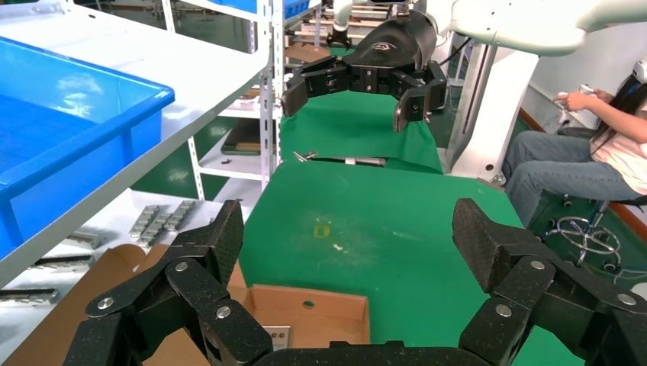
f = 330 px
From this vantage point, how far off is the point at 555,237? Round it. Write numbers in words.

one hundred ninety-two centimetres

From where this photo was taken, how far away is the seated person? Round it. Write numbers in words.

one hundred fifty-five centimetres

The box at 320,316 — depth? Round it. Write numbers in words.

fifty-two centimetres

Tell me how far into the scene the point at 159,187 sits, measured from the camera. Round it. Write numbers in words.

two hundred seven centimetres

